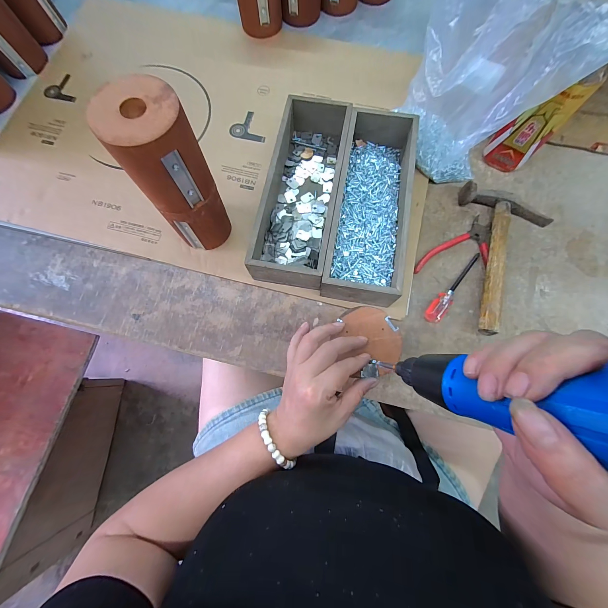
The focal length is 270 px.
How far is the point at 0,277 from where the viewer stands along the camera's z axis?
1.374 ft

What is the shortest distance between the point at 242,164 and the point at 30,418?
0.705 metres

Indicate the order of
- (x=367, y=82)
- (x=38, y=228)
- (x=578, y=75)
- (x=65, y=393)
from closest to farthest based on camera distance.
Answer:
(x=578, y=75), (x=38, y=228), (x=367, y=82), (x=65, y=393)

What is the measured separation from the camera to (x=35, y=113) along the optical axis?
49.1 cm

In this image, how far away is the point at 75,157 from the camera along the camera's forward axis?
45.9 centimetres

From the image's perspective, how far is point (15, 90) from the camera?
20.05 inches

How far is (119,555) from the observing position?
22.2 cm

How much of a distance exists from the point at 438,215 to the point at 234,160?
13.81 inches

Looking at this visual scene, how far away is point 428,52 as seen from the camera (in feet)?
1.153

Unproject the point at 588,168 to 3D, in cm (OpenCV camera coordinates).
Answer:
(48.0, -23.0, 45.9)

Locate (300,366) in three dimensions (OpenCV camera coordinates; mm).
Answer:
(-4, 62, 267)

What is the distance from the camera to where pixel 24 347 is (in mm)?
617

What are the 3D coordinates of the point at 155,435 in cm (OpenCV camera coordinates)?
(-54.4, 48.1, 99.6)

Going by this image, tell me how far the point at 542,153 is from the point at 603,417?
55.7 cm

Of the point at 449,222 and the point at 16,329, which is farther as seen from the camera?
the point at 16,329

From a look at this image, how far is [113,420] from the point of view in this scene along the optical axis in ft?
3.137

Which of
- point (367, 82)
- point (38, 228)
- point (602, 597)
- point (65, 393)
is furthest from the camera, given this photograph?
point (65, 393)

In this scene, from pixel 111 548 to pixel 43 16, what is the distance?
855 mm

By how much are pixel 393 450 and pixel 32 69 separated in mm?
911

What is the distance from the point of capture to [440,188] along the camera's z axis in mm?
455

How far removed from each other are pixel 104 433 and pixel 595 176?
55.46 inches

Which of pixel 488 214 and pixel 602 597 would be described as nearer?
pixel 602 597

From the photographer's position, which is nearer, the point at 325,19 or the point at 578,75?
the point at 578,75
